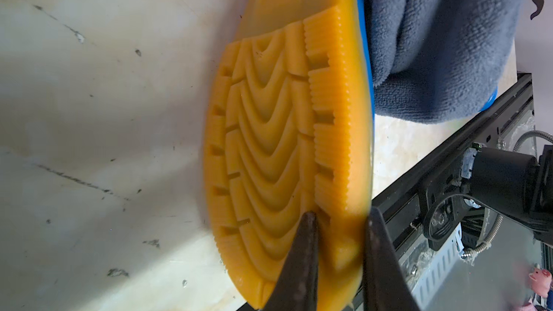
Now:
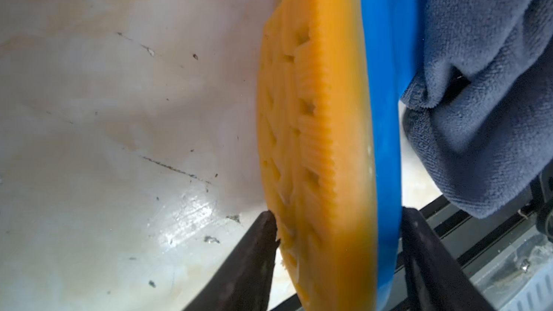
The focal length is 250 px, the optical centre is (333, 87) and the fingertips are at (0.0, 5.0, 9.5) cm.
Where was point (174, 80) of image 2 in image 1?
[106, 75]
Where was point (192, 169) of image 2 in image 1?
[106, 183]
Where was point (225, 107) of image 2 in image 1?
[164, 114]
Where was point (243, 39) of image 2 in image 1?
[197, 45]
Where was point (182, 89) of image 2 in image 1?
[114, 86]
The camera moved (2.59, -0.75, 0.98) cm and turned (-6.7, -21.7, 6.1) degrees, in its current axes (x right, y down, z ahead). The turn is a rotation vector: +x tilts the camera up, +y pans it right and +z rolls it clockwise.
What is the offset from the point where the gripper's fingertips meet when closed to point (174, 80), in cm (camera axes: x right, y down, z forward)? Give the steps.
Match in image 1: (106, 75)
Lens distortion: small
Corrected for the turn = (106, 75) rotated by (6.7, 21.7, -6.1) degrees = (237, 66)
Disparity in x = 237 - 174 = 63 px
Pixels from centre = 237 - 333 = -96 px
Depth = (focal length * move right - pixels from centre * move ahead) / disparity = (250 * 2.59 - (-96) * 0.98) / 63 = (647.5 - (-94.08)) / 63 = 741.58 / 63 = 11.8 cm
Right of the camera = (x - centre x) * depth / focal length = (174 - 333) * 11.8 / 250 = -7.5 cm
Down from the camera = (y - centre y) * depth / focal length = (80 - 87) * 11.8 / 250 = -0.3 cm
From the fingertips = (right, down, depth) - fingertips = (-7.5, -0.3, 11.8) - (0.0, 5.0, 9.5) = (-7.5, -5.3, 2.3) cm
Between the fingers? no
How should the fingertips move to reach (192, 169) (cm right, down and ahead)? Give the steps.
Match in image 1: (106, 183)
Lens distortion: small
Corrected for the turn = (106, 183) rotated by (6.7, 21.7, -6.1) degrees = (250, 149)
Disparity in x = 250 - 192 = 58 px
Pixels from centre = 250 - 333 = -83 px
Depth = (focal length * move right - pixels from centre * move ahead) / disparity = (250 * 2.59 - (-83) * 0.98) / 58 = (647.5 - (-81.34)) / 58 = 728.84 / 58 = 12.6 cm
Right of the camera ≈ -7.2 cm
Down from the camera ≈ 3.9 cm
From the fingertips = (right, down, depth) - fingertips = (-7.2, 3.9, 12.6) - (0.0, 5.0, 9.5) = (-7.2, -1.1, 3.1) cm
Between the fingers? no
